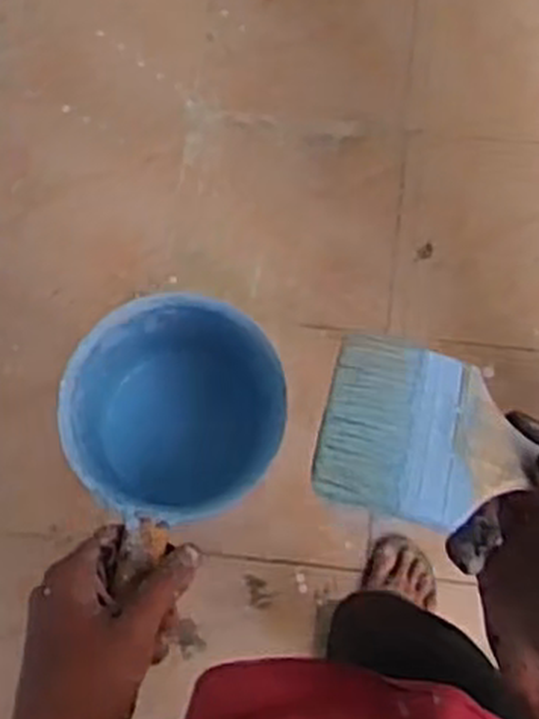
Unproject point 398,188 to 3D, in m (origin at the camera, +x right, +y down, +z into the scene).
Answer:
(0.229, -0.302, 1.689)

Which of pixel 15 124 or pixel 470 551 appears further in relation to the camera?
pixel 15 124

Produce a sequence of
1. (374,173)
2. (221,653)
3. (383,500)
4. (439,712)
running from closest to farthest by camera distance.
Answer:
1. (383,500)
2. (439,712)
3. (221,653)
4. (374,173)

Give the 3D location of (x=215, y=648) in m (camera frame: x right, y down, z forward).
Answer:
(-0.083, 0.450, 1.543)

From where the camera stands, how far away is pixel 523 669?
500 mm

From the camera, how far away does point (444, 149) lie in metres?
1.70

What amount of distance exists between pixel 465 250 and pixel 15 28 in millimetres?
946

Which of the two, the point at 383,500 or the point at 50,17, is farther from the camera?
the point at 50,17

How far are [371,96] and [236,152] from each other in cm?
26.4

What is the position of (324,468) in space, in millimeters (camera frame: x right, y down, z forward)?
(27, 53, 472)

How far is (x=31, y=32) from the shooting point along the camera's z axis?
182.7 centimetres

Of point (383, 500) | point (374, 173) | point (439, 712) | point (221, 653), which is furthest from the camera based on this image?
point (374, 173)

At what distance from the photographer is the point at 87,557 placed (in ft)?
1.88

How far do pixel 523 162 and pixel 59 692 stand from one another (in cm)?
135.4

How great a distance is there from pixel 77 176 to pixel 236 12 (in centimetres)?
43.1

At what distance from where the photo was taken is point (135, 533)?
0.59 m

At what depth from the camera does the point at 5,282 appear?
67.05 inches

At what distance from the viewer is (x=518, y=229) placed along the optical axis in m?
1.64

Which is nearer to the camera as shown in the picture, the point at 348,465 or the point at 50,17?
the point at 348,465

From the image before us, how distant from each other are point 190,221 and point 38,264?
0.28m

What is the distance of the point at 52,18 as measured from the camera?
1.84 meters

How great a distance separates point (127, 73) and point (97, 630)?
142.2cm

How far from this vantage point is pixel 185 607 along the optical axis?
154.9cm
